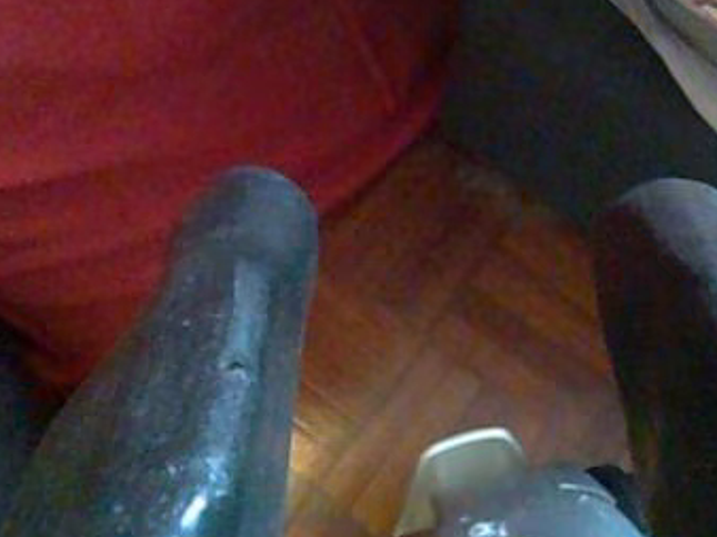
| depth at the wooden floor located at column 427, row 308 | 0.606 m |
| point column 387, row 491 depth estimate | 0.576 m |
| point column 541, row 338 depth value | 0.600 m |
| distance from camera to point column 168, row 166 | 0.446 m |
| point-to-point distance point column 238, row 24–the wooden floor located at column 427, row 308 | 0.262 m |
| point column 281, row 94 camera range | 0.484 m |
